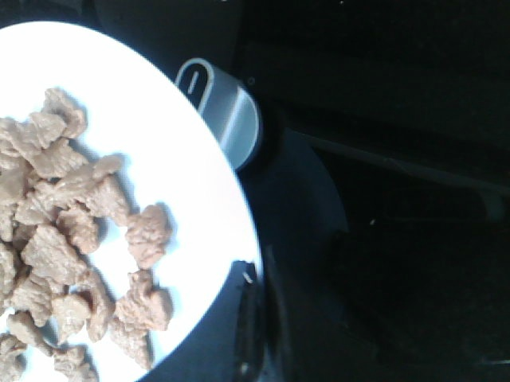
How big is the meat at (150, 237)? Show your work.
Physical size ~ 1.8 cm
Edge pixels: (136, 214), (161, 256)
Size in the image = sqrt((161 - 136)**2 + (256 - 214)**2) = 49 px
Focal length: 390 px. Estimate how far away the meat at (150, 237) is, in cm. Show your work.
Distance = focal length * physical size / size in the image = 390 * 1.8 / 49 = 14.3 cm
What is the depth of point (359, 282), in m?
0.15
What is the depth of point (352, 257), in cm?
15.5
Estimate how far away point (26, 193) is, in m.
0.17
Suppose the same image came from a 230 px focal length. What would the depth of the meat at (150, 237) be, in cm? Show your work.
Distance = focal length * physical size / size in the image = 230 * 1.8 / 49 = 8.4 cm
